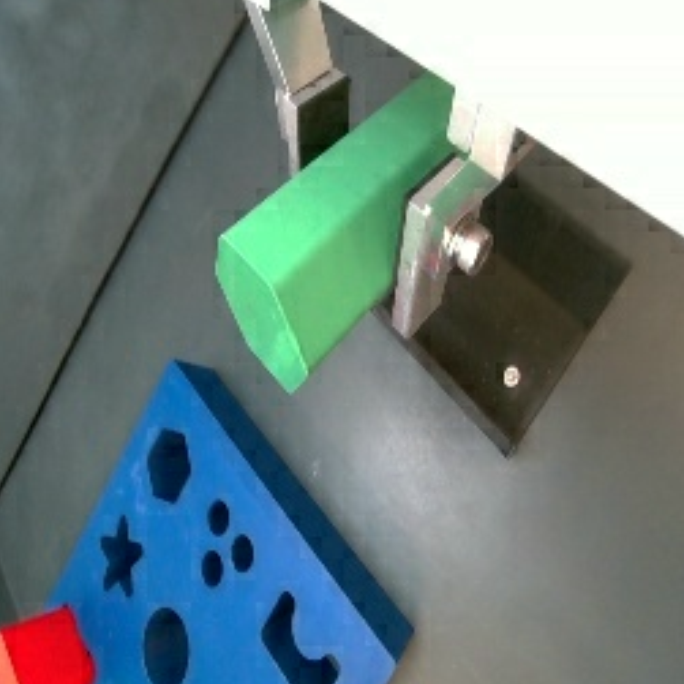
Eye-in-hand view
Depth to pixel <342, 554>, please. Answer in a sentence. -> From the lens, pixel <342, 554> is about 29.4 cm away.
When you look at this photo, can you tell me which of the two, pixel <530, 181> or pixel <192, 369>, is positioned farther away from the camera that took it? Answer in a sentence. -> In this photo, of pixel <530, 181> and pixel <192, 369>, the more distant one is pixel <192, 369>.
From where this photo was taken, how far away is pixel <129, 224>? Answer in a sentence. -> In this image, the depth of pixel <129, 224> is roughly 42.6 cm.
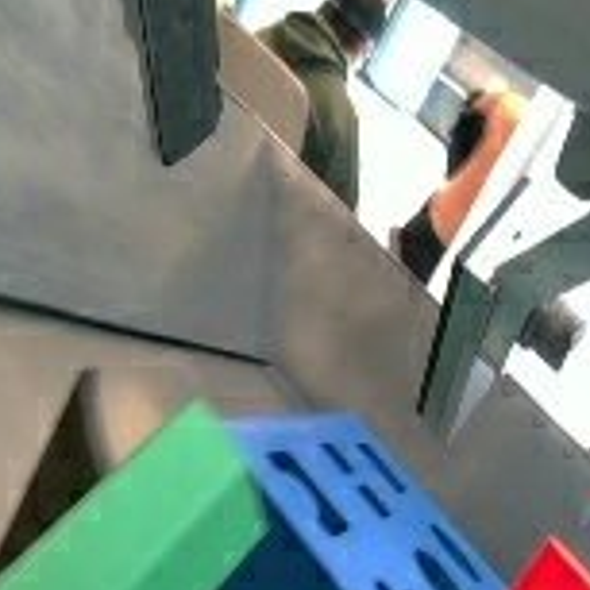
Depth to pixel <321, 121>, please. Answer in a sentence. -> From the lens, pixel <321, 121> is about 175.8 cm away.
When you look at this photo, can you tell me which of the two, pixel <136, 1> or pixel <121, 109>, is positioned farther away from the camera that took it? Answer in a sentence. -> In this photo, of pixel <136, 1> and pixel <121, 109>, the more distant one is pixel <121, 109>.
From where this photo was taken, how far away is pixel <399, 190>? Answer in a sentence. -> In this image, the depth of pixel <399, 190> is roughly 311.1 cm.
